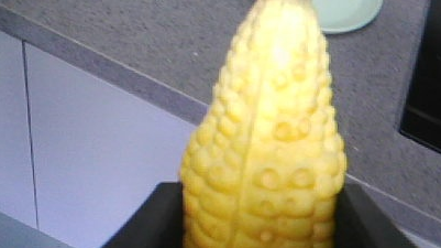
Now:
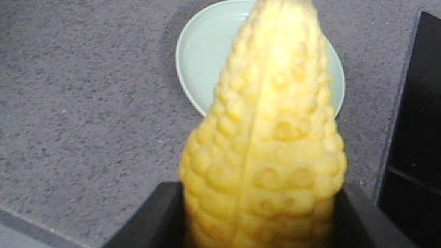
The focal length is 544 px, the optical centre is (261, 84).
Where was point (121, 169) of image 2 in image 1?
[204, 43]
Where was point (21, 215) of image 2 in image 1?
[131, 67]
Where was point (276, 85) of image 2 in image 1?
moved
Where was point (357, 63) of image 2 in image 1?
out of view
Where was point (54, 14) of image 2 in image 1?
out of view
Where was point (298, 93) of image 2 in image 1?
moved
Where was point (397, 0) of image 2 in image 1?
out of view
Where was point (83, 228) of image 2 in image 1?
[178, 81]
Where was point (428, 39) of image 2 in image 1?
out of view
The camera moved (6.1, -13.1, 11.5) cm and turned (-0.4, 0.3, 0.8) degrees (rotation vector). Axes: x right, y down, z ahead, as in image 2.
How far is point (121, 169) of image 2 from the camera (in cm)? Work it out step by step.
Match in image 1: (204, 43)
Lens distortion: small
Without the rotation = (204, 43) rotated by (0.4, -0.3, -0.8) degrees = (200, 40)
Shift in y = 40 − 169 = -129 px
Pixels from centre = 40 − 84 = -44 px
Depth = (focal length × move down − pixels from centre × move ahead) / shift = (544 × (-13.1) − (-44) × 11.5) / (-129) = (-7126.4 − (-506)) / (-129) = -6620.4 / (-129) = 51.3 cm
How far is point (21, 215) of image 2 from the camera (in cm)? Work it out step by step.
Match in image 1: (131, 67)
Lens distortion: small
Without the rotation = (131, 67) rotated by (0.4, -0.3, -0.8) degrees = (128, 65)
Shift in y = 65 − 215 = -150 px
Pixels from centre = 65 − 84 = -19 px
Depth = (focal length × move down − pixels from centre × move ahead) / shift = (544 × (-13.1) − (-19) × 11.5) / (-150) = (-7126.4 − (-218.5)) / (-150) = -6907.9 / (-150) = 46.1 cm
